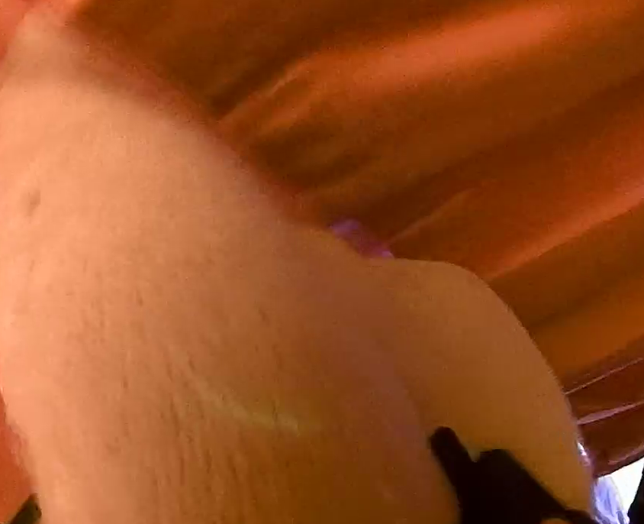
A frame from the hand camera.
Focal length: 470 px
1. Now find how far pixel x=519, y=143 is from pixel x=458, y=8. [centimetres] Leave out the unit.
11.9
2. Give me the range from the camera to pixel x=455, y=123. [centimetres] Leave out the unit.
31.6
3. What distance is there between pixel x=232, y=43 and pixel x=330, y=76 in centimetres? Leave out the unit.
6.6
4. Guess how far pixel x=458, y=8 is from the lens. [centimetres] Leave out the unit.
25.6
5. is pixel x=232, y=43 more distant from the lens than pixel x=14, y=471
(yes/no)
yes
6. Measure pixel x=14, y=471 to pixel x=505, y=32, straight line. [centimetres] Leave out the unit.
34.2
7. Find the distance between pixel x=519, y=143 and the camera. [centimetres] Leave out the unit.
33.2
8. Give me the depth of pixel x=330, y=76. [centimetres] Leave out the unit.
28.8
